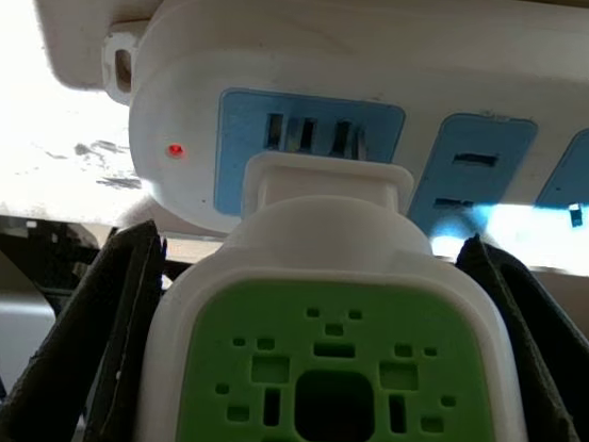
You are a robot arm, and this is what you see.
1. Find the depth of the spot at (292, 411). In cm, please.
7.5 centimetres.
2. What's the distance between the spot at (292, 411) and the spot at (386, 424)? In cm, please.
1.0 centimetres.
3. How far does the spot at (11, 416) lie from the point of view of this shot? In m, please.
0.079 metres.
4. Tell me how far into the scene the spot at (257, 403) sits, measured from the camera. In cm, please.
7.6 centimetres.
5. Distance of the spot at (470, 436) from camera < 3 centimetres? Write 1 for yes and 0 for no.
0
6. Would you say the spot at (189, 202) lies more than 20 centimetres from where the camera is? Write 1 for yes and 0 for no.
0
